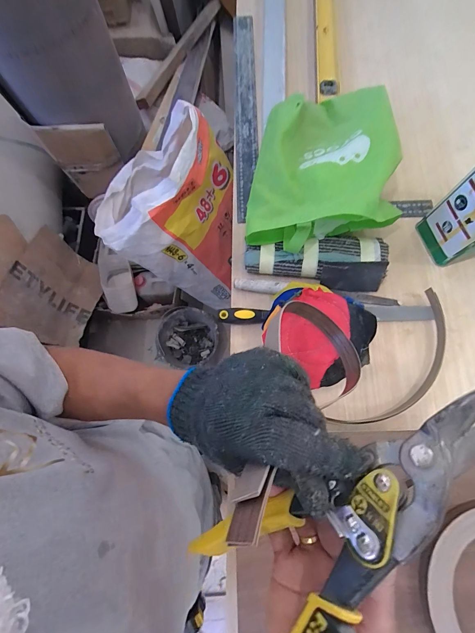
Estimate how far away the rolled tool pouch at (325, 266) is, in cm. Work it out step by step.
Opposite edges: (244, 262), (389, 262)
True size ≈ 27.1 cm
Size in pixels = 389 - 244 = 145 px
Focal length ≈ 290 px
Depth = focal length * true size / size in pixels = 290 * 27.1 / 145 = 54.2 cm
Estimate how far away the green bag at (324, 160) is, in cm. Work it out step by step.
Opposite edges: (294, 93), (294, 253)
True size ≈ 29.6 cm
Size in pixels = 253 - 93 = 160 px
Depth = focal length * true size / size in pixels = 290 * 29.6 / 160 = 53.6 cm
